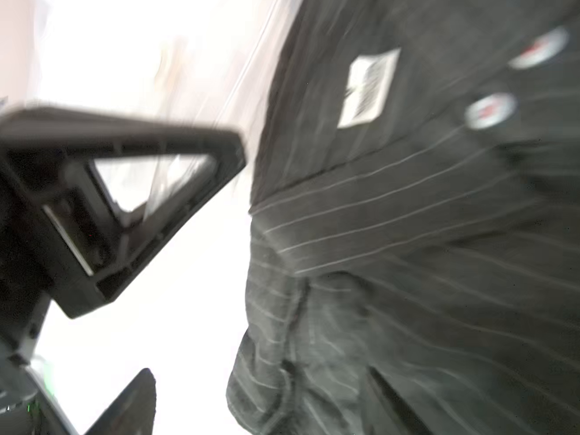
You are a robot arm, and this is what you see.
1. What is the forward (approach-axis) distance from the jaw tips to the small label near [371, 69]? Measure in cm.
9.4 centimeters forward.
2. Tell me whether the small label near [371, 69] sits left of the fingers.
no
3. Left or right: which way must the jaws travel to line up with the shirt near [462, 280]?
Right!
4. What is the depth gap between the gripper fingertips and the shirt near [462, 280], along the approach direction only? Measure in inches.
The shirt near [462, 280] is 1.2 inches ahead.
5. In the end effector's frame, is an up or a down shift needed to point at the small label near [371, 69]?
Move up.
